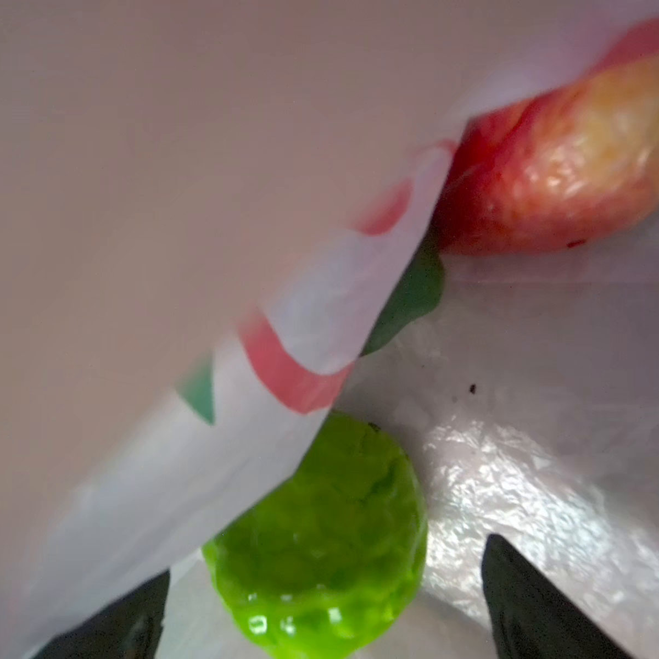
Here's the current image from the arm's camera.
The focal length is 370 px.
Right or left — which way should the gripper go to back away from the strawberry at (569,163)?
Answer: left
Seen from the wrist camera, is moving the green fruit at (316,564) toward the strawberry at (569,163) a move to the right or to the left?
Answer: right
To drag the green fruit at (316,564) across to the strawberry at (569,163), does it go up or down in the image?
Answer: up
